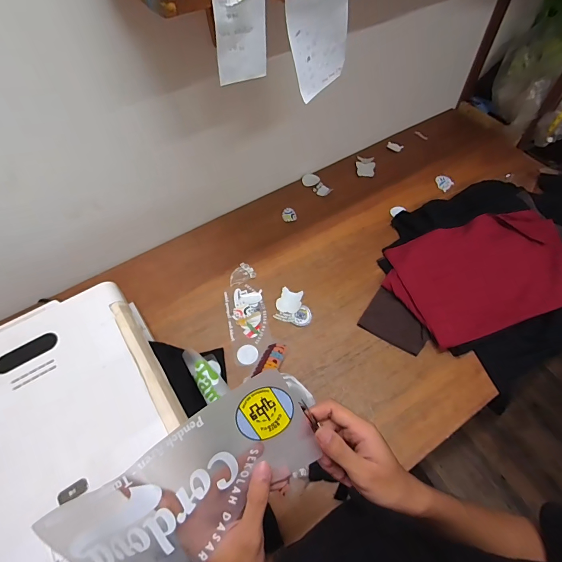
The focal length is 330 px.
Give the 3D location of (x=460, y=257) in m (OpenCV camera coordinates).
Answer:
(0.499, -0.062, 0.919)

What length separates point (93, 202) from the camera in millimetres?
929

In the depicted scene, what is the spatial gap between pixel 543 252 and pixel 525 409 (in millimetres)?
978

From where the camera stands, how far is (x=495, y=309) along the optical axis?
865 mm

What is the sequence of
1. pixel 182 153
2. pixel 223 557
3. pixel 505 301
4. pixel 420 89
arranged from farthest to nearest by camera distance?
pixel 420 89
pixel 182 153
pixel 505 301
pixel 223 557

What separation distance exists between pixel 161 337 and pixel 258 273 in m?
0.326

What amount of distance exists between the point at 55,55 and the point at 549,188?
4.771 ft

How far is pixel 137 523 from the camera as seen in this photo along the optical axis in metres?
0.260

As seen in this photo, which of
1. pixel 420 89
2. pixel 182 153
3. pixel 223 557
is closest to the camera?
pixel 223 557

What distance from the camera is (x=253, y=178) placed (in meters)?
1.117

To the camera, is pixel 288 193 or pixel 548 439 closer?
pixel 288 193

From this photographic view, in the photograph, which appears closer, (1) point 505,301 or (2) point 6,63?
(2) point 6,63

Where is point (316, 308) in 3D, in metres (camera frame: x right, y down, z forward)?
(0.101, 0.079, 0.926)

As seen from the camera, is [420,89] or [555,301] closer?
[555,301]

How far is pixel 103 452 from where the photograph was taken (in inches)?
23.04

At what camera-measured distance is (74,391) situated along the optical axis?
650 millimetres

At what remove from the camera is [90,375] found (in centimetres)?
66.6

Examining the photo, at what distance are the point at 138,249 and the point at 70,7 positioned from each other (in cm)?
57.6

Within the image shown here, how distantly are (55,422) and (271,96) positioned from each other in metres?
0.975

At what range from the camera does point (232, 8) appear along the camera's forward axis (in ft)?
1.510

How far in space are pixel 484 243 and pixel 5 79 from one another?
3.878ft

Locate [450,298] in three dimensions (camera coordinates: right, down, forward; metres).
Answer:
(0.453, 0.049, 0.875)

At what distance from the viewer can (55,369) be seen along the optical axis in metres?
0.674
